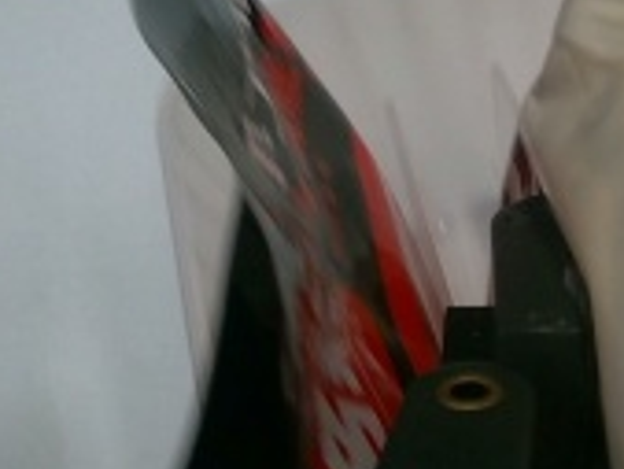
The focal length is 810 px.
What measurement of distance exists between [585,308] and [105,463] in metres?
0.186

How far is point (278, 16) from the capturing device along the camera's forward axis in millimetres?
168

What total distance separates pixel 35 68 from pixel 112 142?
0.052 meters

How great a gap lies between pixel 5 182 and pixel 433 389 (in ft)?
0.819

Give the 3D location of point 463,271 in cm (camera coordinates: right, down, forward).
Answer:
(4.3, 1.1, 22.6)

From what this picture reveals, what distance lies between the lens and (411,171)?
213 mm

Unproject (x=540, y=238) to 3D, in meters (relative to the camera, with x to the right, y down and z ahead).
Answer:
(0.027, 0.000, 0.091)

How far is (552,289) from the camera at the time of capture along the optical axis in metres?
0.082

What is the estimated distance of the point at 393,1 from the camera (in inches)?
6.69

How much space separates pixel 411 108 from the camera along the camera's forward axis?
195mm

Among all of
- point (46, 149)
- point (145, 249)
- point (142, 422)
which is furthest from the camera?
point (46, 149)

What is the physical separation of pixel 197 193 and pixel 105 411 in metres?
0.110

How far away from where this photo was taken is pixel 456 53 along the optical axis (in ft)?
0.602

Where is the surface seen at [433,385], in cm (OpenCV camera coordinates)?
(1.1, 1.4, 7.3)

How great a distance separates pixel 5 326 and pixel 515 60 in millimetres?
173

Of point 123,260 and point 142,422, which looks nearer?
point 142,422

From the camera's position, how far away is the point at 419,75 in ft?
0.613

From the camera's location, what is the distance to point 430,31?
178mm

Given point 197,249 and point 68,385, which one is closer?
point 197,249

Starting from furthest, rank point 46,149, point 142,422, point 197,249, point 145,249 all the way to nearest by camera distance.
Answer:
point 46,149 > point 145,249 > point 142,422 > point 197,249

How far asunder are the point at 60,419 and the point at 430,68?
0.475 feet

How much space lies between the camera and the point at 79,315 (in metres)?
0.261
